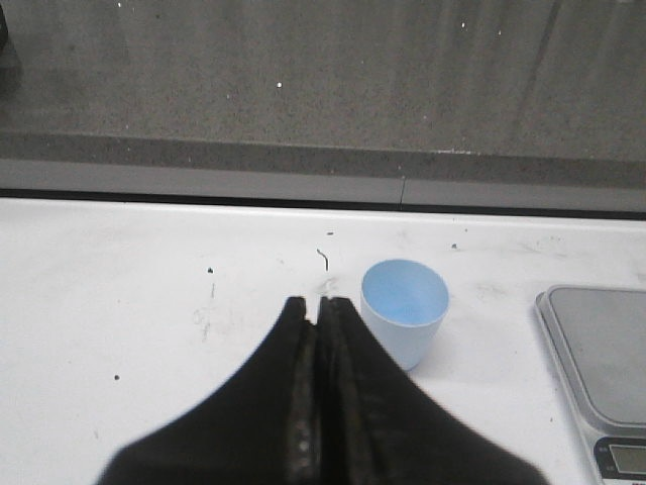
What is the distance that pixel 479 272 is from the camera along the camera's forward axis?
0.554m

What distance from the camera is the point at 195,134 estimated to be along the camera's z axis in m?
0.571

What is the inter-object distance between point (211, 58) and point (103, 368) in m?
0.473

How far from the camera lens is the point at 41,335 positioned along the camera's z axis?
46.5 centimetres

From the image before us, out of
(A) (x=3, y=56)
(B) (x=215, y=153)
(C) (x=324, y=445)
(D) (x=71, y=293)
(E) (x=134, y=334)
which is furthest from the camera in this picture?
(A) (x=3, y=56)

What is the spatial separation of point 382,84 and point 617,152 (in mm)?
305

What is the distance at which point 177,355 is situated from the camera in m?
0.456

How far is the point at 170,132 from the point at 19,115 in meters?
0.181

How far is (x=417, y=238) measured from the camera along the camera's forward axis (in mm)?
592

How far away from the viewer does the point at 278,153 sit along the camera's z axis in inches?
22.54

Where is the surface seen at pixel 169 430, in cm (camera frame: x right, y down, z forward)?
(-2.0, 2.7, 6.4)

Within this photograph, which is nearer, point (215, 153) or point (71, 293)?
point (71, 293)

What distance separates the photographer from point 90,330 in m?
0.473

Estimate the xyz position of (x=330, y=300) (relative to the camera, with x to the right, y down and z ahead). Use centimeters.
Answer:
(0.2, 2.0, 12.2)

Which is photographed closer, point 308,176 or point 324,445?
point 324,445

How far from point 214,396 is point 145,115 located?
0.578 metres

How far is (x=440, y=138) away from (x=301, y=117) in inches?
6.73

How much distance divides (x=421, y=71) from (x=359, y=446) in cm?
72.5

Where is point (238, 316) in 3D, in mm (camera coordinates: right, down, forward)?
(-85, 96, 492)

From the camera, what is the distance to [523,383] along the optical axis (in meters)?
0.449

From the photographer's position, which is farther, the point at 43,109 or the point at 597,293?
the point at 43,109

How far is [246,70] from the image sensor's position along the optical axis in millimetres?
710

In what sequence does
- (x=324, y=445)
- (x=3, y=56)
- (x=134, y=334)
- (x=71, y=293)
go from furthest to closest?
(x=3, y=56)
(x=71, y=293)
(x=134, y=334)
(x=324, y=445)
